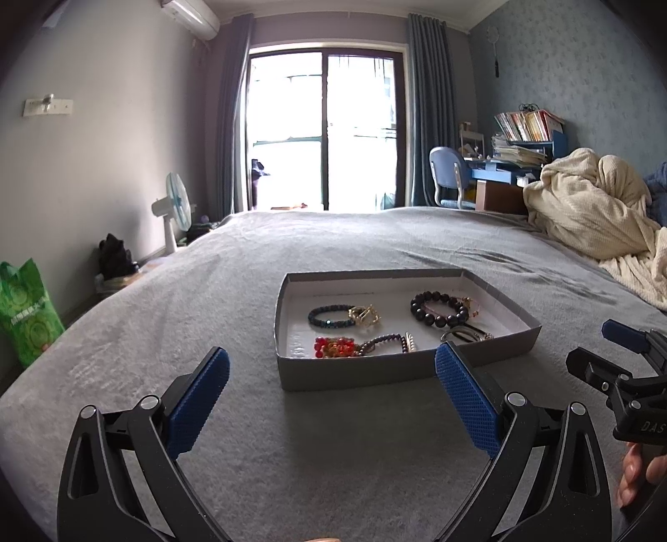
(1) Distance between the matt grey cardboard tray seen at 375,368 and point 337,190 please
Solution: The matt grey cardboard tray seen at 375,368 and point 337,190 are 2732 millimeters apart.
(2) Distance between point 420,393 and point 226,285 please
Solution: Point 420,393 and point 226,285 are 335 millimeters apart.
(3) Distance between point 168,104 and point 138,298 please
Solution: Point 168,104 and point 138,298 are 2039 millimeters apart.
